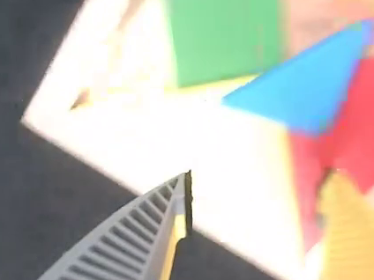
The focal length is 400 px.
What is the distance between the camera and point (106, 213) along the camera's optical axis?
15.7 centimetres

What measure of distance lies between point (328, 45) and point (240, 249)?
7.9cm

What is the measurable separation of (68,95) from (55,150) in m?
0.03

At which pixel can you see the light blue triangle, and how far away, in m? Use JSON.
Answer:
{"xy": [309, 81], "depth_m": 0.121}

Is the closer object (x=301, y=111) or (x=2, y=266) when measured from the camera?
(x=301, y=111)

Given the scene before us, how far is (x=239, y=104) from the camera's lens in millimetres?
127

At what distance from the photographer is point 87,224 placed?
0.524 feet

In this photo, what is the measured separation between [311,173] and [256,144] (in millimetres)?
22

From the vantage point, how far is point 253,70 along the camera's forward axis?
125 millimetres

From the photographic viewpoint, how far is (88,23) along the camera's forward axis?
0.13m

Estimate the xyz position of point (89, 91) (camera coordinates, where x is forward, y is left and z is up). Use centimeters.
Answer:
(13.7, 3.3, 1.7)

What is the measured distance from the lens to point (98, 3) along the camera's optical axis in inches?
4.85

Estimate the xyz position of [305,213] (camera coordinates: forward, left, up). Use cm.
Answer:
(14.0, -4.2, -2.6)

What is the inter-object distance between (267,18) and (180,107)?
3.9cm

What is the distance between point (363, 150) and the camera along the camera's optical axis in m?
0.13

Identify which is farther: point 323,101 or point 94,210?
point 94,210

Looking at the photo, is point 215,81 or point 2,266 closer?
point 215,81

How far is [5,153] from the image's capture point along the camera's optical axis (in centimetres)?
15.2
